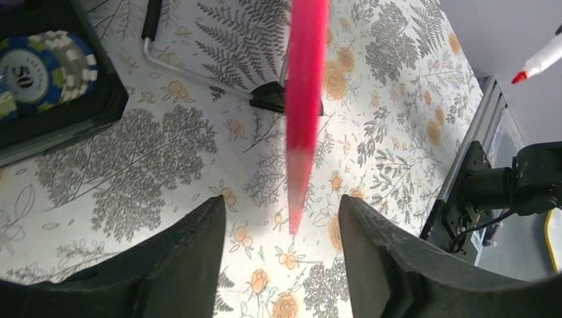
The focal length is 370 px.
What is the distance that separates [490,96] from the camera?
2.387 ft

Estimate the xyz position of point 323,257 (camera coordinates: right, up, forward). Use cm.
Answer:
(4.2, -9.8, 37.0)

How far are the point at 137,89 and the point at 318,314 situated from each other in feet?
0.844

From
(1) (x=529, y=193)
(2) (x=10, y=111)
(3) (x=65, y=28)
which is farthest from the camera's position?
(1) (x=529, y=193)

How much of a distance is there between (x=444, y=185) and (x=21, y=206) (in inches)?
20.38

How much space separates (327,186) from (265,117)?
10.1 centimetres

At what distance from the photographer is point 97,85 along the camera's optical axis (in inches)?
8.47

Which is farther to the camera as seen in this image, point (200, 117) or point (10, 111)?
point (200, 117)

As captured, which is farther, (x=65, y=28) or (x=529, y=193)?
(x=529, y=193)

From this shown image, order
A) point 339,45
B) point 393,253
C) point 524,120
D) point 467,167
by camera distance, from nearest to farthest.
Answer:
point 393,253 → point 339,45 → point 467,167 → point 524,120

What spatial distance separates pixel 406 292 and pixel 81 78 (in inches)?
8.02

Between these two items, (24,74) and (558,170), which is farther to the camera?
(558,170)

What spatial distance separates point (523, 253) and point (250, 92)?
0.647m

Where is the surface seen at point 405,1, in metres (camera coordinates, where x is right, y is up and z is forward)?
(0.196, 0.248, 0.575)

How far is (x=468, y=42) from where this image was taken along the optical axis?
2.448 feet

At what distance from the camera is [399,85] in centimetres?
51.9

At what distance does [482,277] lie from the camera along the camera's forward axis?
2.66 inches

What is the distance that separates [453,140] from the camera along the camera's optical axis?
0.596m

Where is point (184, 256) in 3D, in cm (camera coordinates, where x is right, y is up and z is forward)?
(-2.2, -2.2, 8.6)

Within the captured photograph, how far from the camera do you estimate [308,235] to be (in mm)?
363

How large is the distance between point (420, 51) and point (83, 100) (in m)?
0.512

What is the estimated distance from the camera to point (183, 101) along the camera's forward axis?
0.304m

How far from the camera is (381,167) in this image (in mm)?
458
